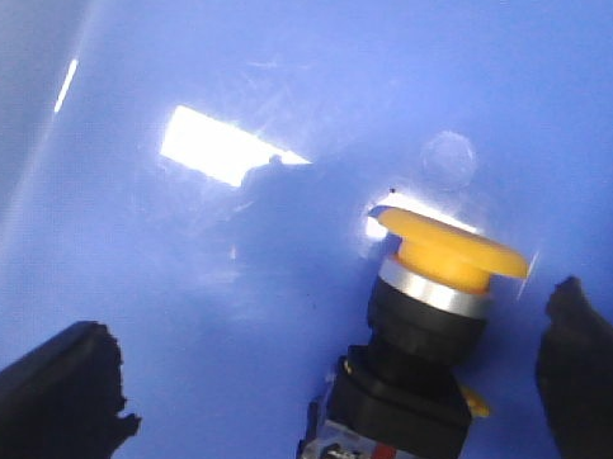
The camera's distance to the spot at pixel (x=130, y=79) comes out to 6.9 in.
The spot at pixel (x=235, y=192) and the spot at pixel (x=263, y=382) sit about 2.1 in from each other.
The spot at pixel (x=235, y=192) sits 6.9 in from the camera.
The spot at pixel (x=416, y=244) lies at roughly 5.9 in from the camera.
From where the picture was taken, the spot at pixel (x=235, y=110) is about 6.9 in away.
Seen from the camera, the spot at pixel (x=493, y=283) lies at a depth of 6.9 in.
